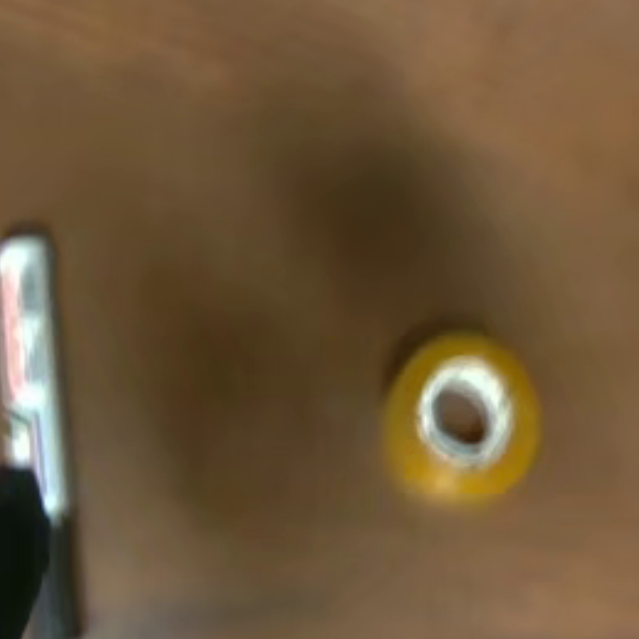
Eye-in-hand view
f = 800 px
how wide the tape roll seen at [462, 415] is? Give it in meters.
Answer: 0.055
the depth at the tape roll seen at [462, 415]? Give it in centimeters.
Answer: 29.4
